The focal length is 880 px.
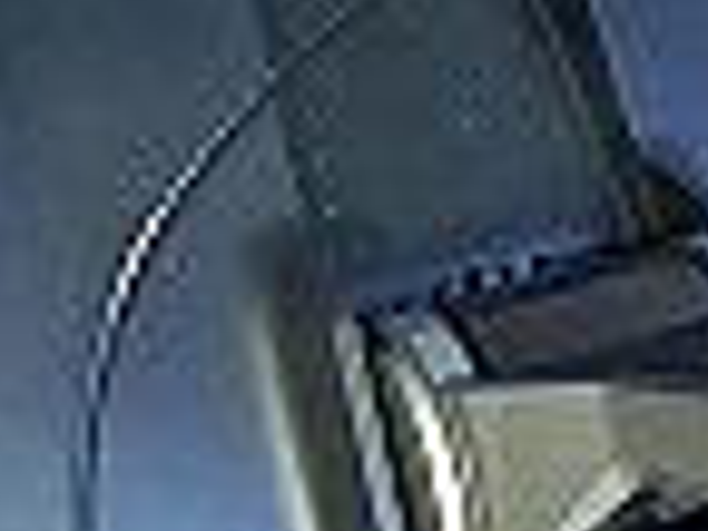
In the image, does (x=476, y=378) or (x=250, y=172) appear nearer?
(x=476, y=378)

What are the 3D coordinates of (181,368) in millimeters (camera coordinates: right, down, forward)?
(-76, 46, 410)

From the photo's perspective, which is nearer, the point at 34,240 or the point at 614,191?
the point at 34,240

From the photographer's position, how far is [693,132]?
48.9cm

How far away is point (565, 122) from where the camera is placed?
1.664 feet

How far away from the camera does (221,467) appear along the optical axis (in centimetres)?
40.4

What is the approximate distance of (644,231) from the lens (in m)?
0.485

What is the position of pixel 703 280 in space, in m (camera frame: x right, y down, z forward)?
(0.155, 0.007, 0.378)

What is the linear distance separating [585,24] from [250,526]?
32.6 cm

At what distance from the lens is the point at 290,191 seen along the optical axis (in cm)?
43.5

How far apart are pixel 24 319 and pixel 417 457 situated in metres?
0.181

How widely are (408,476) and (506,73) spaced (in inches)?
9.88

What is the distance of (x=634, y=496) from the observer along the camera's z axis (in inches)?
10.69

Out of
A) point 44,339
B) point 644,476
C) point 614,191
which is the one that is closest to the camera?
point 644,476

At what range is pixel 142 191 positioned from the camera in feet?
1.387

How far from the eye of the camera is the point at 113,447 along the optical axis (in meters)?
0.399

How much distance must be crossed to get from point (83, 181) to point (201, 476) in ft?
0.472

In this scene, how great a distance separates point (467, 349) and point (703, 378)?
0.436 feet

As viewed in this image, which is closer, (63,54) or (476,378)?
(476,378)

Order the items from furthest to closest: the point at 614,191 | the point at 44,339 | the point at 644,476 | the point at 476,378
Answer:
the point at 614,191 → the point at 44,339 → the point at 476,378 → the point at 644,476

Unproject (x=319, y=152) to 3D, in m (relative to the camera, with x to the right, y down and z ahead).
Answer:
(-0.017, -0.061, 0.474)

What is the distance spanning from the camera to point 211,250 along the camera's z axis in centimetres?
42.3

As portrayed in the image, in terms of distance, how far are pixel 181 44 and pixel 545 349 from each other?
0.233 m
